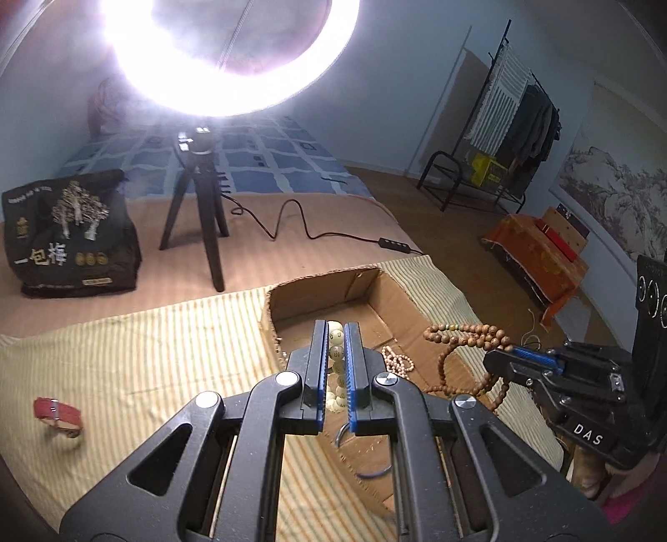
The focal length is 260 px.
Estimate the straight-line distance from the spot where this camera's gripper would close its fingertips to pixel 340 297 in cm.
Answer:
20.8

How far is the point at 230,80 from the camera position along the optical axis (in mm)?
194

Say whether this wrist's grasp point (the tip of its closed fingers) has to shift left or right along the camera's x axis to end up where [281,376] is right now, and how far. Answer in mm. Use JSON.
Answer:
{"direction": "left", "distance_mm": 17}

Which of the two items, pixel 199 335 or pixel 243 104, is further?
pixel 199 335

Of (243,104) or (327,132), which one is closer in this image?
(243,104)

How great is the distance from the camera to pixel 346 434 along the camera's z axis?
0.216 m

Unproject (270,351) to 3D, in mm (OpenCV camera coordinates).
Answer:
(-71, 97, 266)

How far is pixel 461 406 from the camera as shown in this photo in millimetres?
61

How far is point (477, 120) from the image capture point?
141.7cm

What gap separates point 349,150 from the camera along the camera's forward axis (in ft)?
5.681

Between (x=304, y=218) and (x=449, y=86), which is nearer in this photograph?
(x=304, y=218)

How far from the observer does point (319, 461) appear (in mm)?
192

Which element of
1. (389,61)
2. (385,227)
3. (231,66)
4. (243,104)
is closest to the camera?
(231,66)

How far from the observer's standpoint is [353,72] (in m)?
1.301

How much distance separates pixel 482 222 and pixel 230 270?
2128mm

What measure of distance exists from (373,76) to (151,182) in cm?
153.8

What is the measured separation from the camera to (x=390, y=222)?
1.969 feet

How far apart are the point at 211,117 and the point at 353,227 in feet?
1.166

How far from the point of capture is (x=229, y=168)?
1.977 ft

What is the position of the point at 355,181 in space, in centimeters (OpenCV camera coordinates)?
(6.3, -24.5, 74.9)

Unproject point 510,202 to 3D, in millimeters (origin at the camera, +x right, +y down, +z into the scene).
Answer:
(2184, -757, 2595)

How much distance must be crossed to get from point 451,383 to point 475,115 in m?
1.894

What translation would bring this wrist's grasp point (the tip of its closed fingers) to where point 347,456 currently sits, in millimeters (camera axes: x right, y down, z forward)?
(12, 152, 66)

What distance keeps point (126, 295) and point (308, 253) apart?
0.291 m

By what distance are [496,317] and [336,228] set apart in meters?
0.966

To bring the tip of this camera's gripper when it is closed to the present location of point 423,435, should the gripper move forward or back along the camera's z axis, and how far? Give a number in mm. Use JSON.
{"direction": "back", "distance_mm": 77}

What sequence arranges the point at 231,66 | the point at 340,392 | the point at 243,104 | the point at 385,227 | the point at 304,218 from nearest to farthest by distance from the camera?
the point at 340,392 < the point at 231,66 < the point at 243,104 < the point at 304,218 < the point at 385,227
